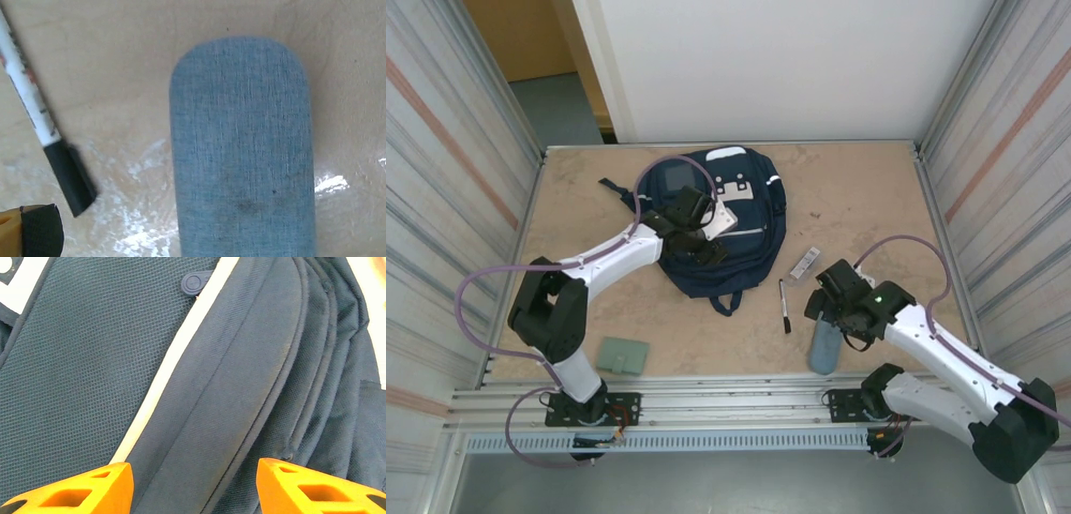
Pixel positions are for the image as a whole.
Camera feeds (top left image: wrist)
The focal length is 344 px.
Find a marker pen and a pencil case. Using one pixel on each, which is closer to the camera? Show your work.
Marker pen: at (22, 92), depth: about 17.8 cm
Pencil case: at (242, 153), depth: about 13.9 cm
Depths: 13.9 < 17.8
Closer to the camera: pencil case
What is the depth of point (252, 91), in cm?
13.8
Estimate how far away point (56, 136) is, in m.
0.182
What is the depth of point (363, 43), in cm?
15.8
